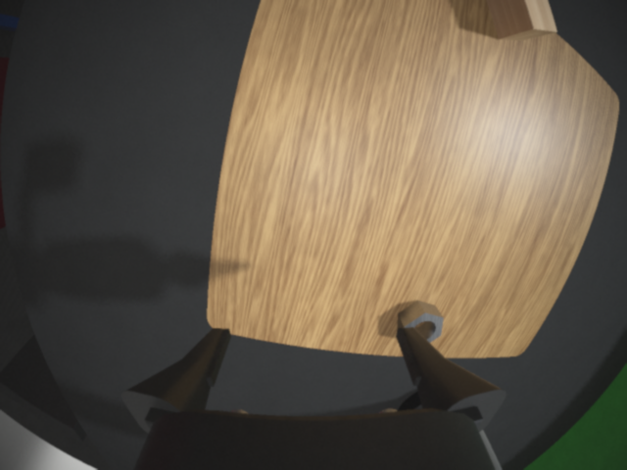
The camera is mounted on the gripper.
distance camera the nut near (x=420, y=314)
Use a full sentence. In camera coordinates, the nut near (x=420, y=314) has a depth of 7.5 inches.
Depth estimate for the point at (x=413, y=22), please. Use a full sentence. The z-distance from the camera to the point at (x=413, y=22) is 5.2 inches.
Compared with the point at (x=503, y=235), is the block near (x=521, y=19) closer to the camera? yep
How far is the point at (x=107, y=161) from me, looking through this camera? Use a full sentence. Along the camera's viewing axis, the point at (x=107, y=161) is 6.1 inches out.
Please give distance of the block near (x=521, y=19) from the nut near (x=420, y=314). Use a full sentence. Between the block near (x=521, y=19) and the nut near (x=420, y=314), the distance is 8.4 inches.
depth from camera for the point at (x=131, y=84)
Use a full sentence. As far as I can tell, the point at (x=131, y=84) is 5.5 inches from the camera.
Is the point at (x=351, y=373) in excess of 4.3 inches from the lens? yep
